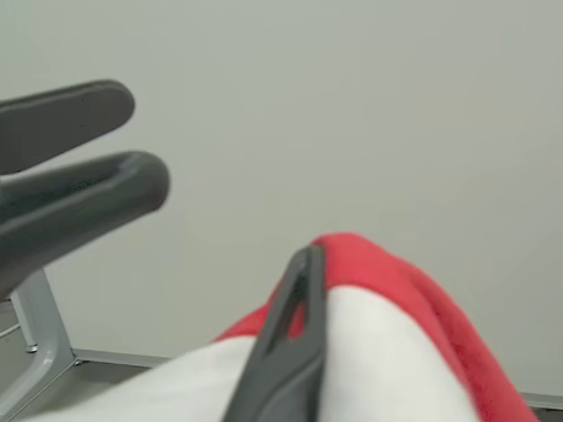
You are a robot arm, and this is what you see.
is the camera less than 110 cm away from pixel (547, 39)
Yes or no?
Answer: yes
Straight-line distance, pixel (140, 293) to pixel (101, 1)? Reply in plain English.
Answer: The 3D distance between pixel (140, 293) and pixel (101, 1) comes to 39.1 cm.
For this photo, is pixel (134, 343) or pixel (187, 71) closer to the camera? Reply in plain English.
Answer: For pixel (134, 343) versus pixel (187, 71), closer to the camera is pixel (187, 71).
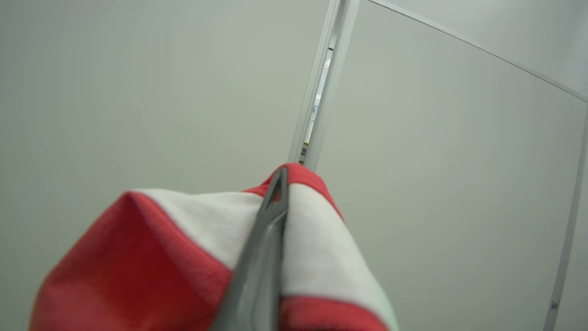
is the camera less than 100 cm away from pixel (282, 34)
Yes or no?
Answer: yes
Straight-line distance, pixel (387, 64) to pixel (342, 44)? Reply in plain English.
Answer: The 3D distance between pixel (387, 64) and pixel (342, 44) comes to 13.8 cm.
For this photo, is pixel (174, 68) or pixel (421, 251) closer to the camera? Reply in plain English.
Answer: For pixel (174, 68) versus pixel (421, 251), closer to the camera is pixel (174, 68).
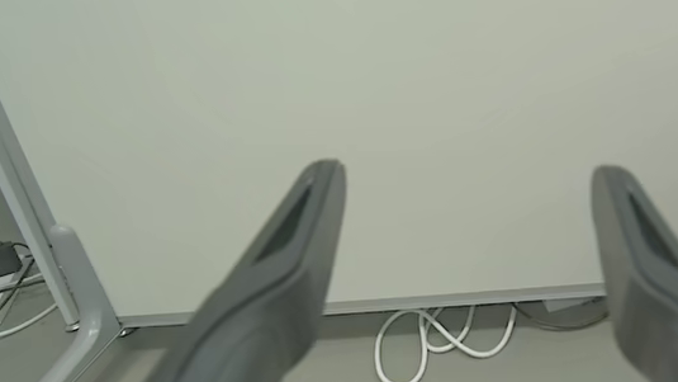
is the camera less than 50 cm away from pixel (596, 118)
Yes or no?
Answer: no
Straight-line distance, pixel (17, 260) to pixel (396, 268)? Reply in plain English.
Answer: The 3D distance between pixel (17, 260) and pixel (396, 268) comes to 96.1 cm.
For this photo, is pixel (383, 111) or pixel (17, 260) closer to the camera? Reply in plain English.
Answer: For pixel (383, 111) versus pixel (17, 260), closer to the camera is pixel (383, 111).
